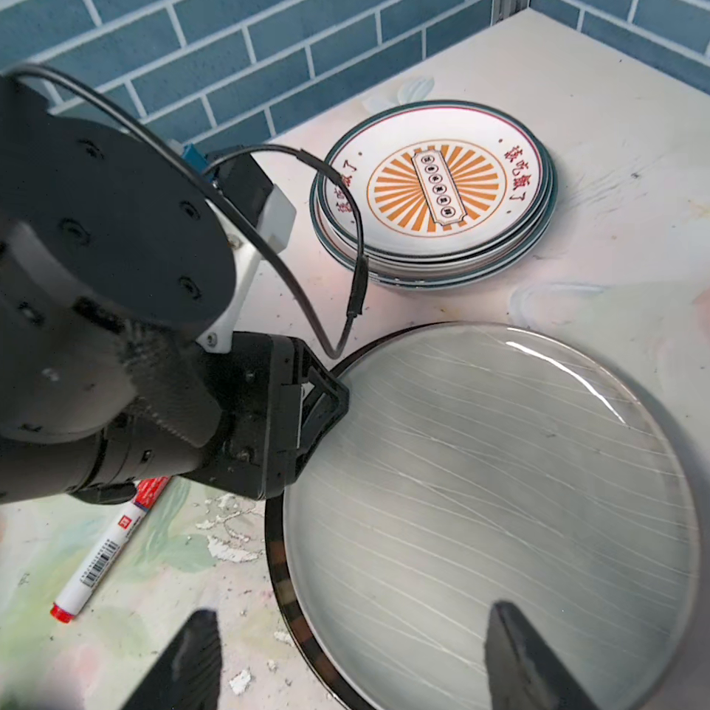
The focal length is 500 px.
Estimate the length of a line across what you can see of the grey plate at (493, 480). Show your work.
Physical span ≈ 21.4 cm
Edges: (294, 584), (686, 481)
Apparent span = √((686 − 294)² + (584 − 481)²) = 405 px
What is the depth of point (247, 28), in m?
0.504
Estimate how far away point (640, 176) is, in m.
0.424
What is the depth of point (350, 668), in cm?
24.5
